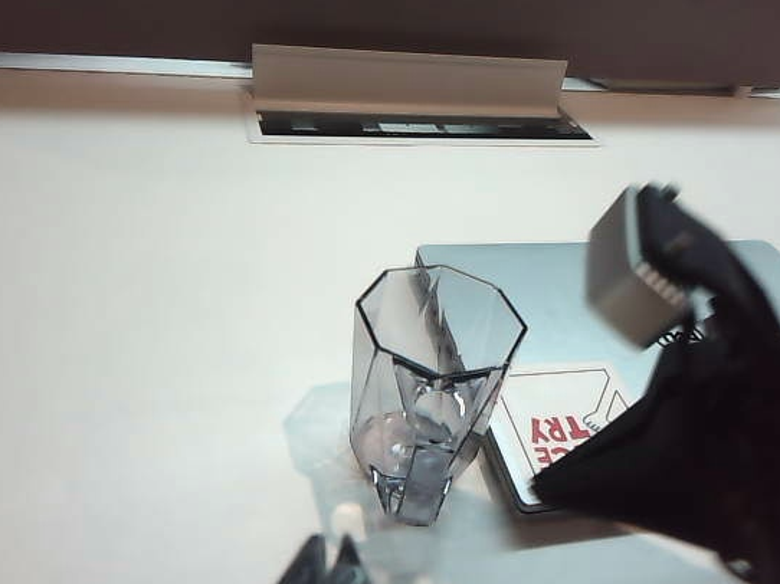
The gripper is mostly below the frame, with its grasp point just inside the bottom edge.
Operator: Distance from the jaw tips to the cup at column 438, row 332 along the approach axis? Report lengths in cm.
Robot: 23.4cm.
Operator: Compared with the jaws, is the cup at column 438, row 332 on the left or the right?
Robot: Right.
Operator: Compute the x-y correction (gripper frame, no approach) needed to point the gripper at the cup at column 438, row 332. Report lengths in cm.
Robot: Right 3.0cm and down 10.7cm.
